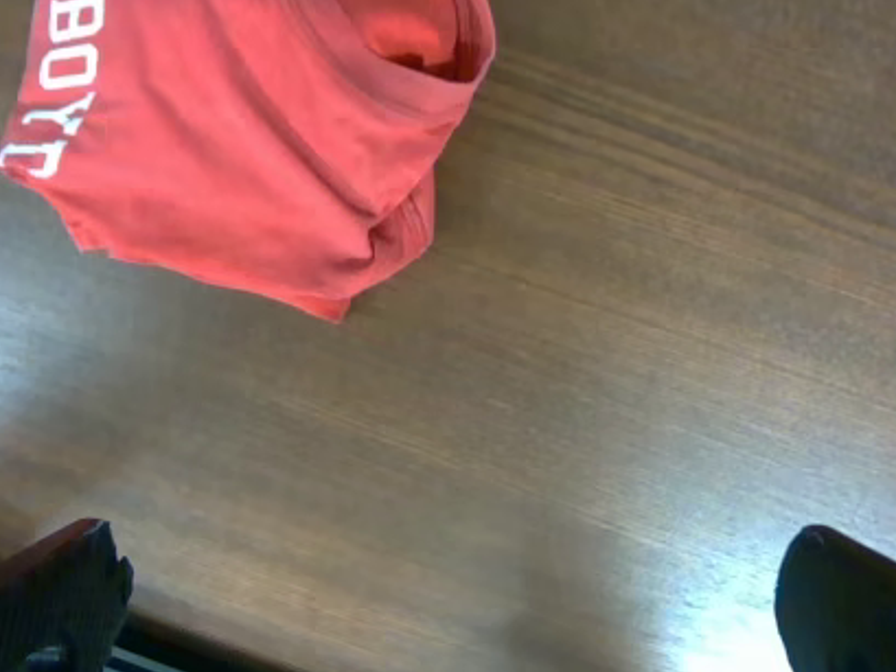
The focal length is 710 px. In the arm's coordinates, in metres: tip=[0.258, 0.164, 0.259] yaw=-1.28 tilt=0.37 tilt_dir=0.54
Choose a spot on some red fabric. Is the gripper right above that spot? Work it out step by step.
Red fabric: pixel (272, 68)
Going straight down, the gripper lands at: (502, 333)
Offset right in the picture ≈ -0.097 m
Offset up in the picture ≈ 0.119 m
Picture right, in the arm's axes = (cos(yaw), sin(yaw)) = (cos(-1.28), sin(-1.28)) = (0.287, -0.958)
Picture up, in the arm's axes = (-sin(yaw), cos(yaw)) = (0.958, 0.287)
Move = offset right · picture right + offset up · picture up = -0.097 · (0.287, -0.958) + 0.119 · (0.958, 0.287) = (0.086, 0.127) m
New position = tip + move = (0.258, 0.164) + (0.086, 0.127) = (0.344, 0.291) m
Distance to move = √(0.086² + 0.127²) = 0.153 m
Lined up (within 0.02 m)? 0.153 ≥ 0.02, so no
